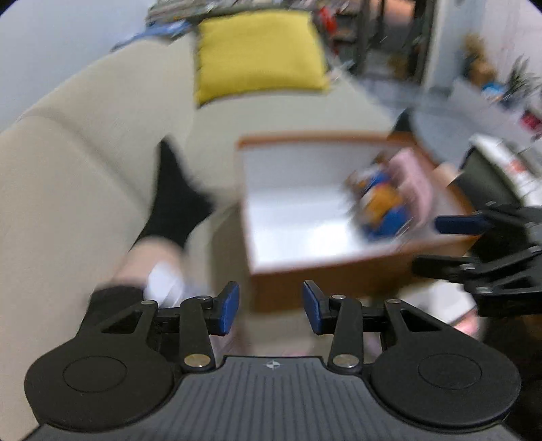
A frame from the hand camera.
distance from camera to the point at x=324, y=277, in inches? 9.0 in
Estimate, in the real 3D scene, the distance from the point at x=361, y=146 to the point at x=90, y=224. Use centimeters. 39.9 cm
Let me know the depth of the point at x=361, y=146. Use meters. 0.358 m
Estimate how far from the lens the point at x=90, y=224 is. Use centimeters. 26.1 cm
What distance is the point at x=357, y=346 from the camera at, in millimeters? 65 mm
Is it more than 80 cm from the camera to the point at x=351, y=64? Yes
